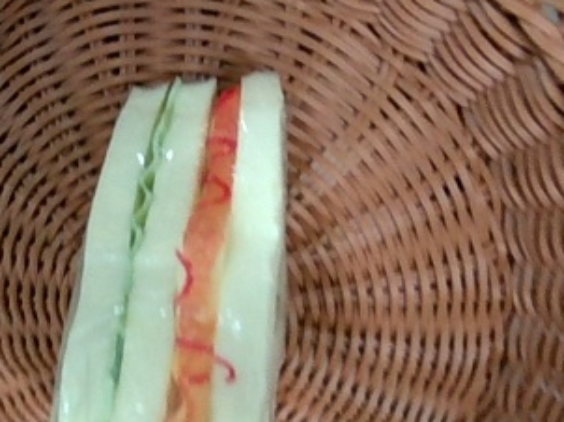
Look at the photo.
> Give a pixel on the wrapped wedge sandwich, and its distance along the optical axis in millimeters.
x=167, y=389, 162 millimeters
